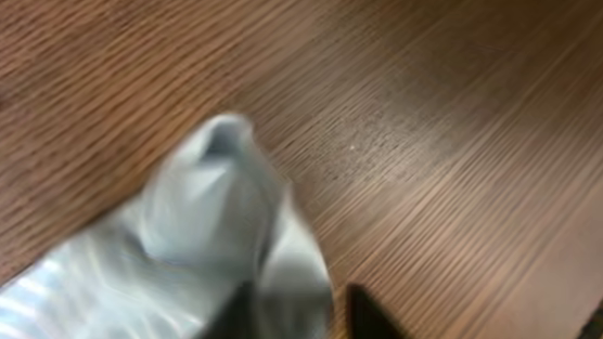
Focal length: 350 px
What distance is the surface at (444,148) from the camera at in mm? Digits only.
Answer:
214
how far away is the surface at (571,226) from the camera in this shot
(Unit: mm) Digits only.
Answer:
303
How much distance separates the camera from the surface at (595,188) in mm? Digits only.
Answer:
309
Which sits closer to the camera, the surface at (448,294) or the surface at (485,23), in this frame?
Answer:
surface at (485,23)
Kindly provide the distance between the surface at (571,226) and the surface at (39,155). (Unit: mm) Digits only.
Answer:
381
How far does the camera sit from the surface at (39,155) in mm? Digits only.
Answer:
128
